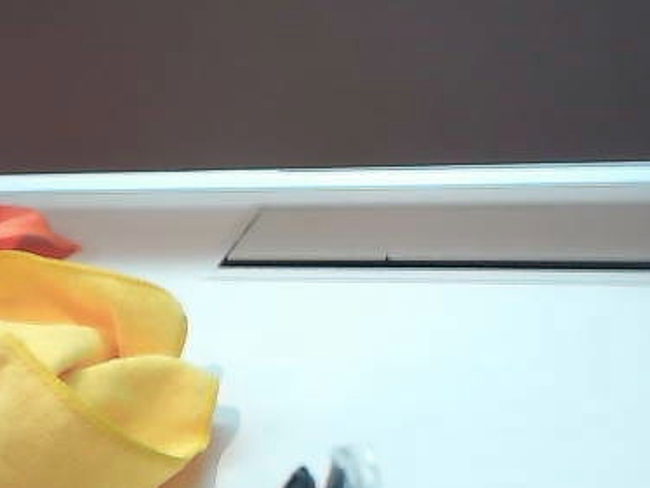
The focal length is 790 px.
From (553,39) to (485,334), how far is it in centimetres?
23.5

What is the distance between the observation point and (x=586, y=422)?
0.38m

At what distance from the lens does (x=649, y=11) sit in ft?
1.73

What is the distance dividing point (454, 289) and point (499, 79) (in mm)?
179

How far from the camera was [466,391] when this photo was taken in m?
0.41

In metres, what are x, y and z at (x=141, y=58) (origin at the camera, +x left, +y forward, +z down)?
(0.148, 0.645, -0.151)

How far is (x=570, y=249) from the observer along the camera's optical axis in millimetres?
522

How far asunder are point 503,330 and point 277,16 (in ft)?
0.99

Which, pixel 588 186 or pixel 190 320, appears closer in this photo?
pixel 190 320

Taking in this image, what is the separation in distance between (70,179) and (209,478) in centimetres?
44.4

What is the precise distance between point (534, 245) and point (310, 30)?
9.27 inches

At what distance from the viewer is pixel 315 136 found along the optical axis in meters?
0.64

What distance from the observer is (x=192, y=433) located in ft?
1.28

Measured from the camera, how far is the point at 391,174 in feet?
2.21

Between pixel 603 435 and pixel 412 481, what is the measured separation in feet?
0.30

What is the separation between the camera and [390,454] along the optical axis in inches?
15.06

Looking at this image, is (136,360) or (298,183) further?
(298,183)

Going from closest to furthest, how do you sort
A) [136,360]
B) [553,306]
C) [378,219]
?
[136,360] < [553,306] < [378,219]

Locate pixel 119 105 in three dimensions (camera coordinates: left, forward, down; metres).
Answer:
(0.171, 0.673, -0.117)

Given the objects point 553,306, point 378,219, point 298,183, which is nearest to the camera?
point 553,306

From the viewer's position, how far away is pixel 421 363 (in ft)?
1.44

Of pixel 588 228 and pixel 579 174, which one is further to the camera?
pixel 579 174

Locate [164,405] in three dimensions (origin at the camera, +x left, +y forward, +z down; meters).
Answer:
(0.075, 0.391, 0.076)
